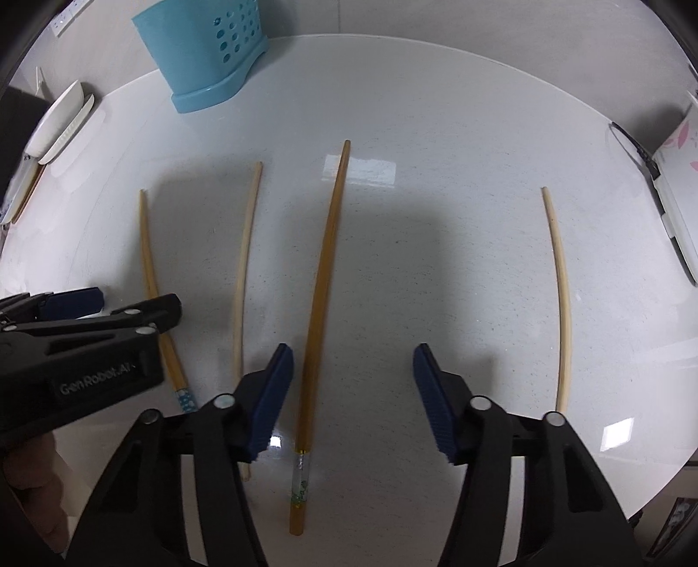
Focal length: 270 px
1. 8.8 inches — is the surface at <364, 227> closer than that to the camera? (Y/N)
Y
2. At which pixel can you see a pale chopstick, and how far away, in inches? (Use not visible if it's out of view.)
<242, 270>, 5.6 inches
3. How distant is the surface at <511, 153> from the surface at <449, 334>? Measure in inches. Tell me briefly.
It's about 6.2 inches.
